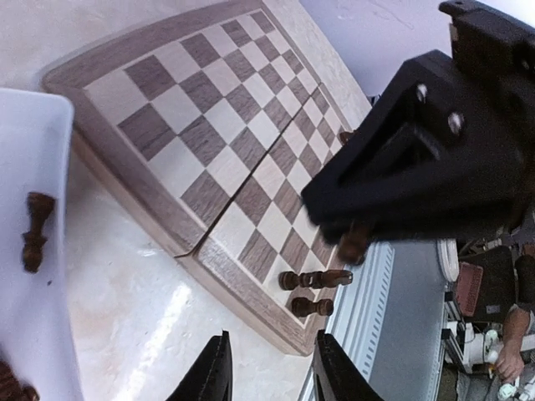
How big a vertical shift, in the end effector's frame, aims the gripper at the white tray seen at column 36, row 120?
Up: 0.072 meters.
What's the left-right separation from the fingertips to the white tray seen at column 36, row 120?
Left: 0.136 meters.
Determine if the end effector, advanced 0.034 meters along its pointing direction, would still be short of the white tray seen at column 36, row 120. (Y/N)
Y.
